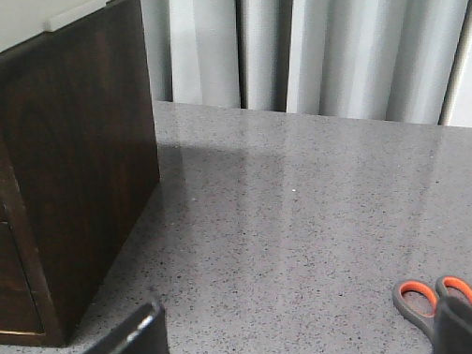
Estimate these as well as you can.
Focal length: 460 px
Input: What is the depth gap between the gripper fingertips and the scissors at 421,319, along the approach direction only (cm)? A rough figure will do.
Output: 22 centimeters from the fingertips.
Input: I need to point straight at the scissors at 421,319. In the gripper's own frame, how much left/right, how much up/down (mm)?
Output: It's 101 millimeters to the right and 150 millimeters down in the gripper's frame.
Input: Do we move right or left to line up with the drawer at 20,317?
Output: Looks like left.
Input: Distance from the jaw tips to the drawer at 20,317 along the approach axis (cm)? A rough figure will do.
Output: Looks like 18 centimeters.
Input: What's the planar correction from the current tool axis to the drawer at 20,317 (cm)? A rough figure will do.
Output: The sideways and vertical offset from the gripper's axis to the drawer at 20,317 is 20 centimeters to the left and 11 centimeters down.
